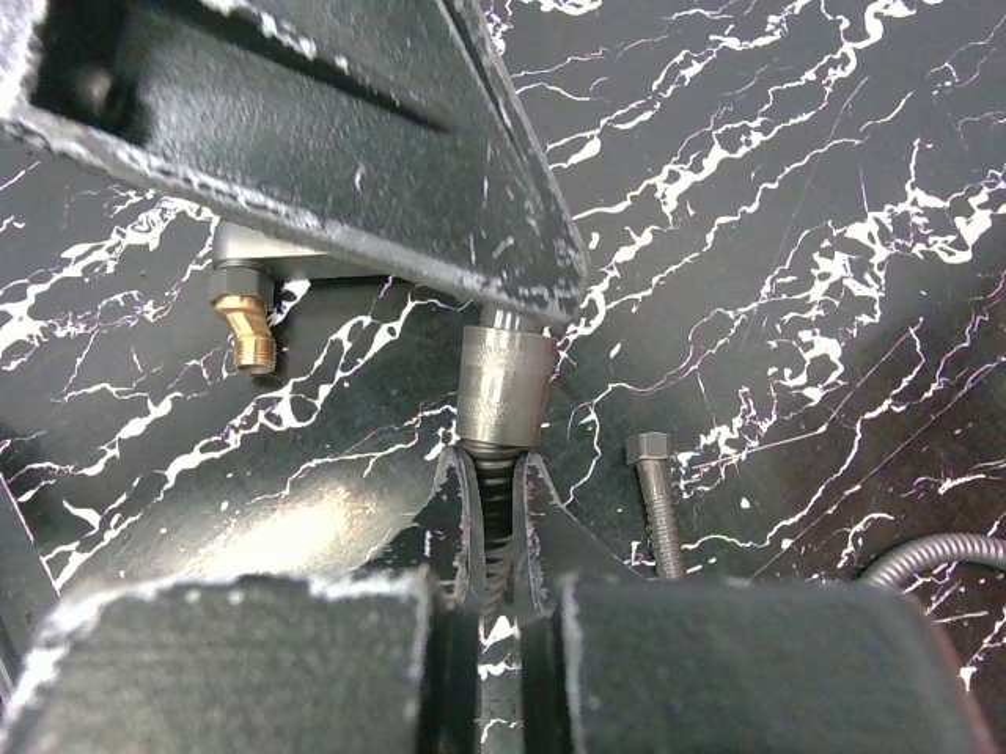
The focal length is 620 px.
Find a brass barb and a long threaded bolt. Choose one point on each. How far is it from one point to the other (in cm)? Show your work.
Brass barb: pixel (242, 313), depth ≈ 30.6 cm
Long threaded bolt: pixel (648, 451), depth ≈ 29.2 cm
Offset in the image plane ≈ 21.0 cm
Depth offset = 30.6 - 29.2 = 1.4 cm
Straight-line distance = sqrt(offset in the image plane^2 + depth offset^2) = sqrt(21.0^2 + 1.4^2) = 21.0 cm
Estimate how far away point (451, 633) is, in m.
0.07
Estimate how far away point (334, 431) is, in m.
0.31
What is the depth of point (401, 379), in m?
0.32
